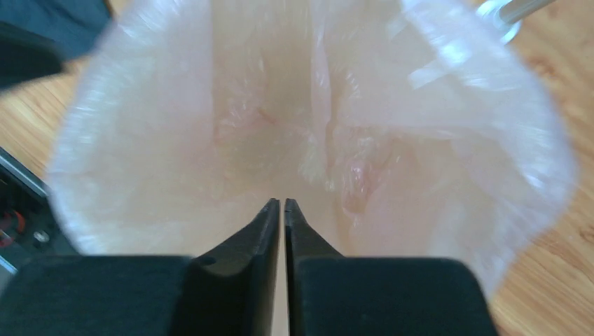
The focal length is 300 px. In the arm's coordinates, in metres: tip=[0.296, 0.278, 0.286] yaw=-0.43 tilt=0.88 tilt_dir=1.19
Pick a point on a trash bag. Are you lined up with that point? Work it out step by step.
Trash bag: pixel (355, 106)
Going straight down, the gripper lands at: (298, 185)
Error right in the image ≈ 0.048 m
Error up in the image ≈ 0.066 m
Image right, in the arm's axes = (cos(yaw), sin(yaw)) = (cos(-0.43), sin(-0.43)) = (0.909, -0.417)
Image up, in the arm's axes = (-sin(yaw), cos(yaw)) = (0.417, 0.909)
Move = error right × image right + error up × image up = 0.048 × (0.909, -0.417) + 0.066 × (0.417, 0.909) = (0.071, 0.040) m
New position = tip + move = (0.296, 0.278) + (0.071, 0.040) = (0.367, 0.318) m
Distance to move = √(0.071² + 0.040²) = 0.081 m
Lined up (within 0.02 m)? 0.081 ≥ 0.02, so no
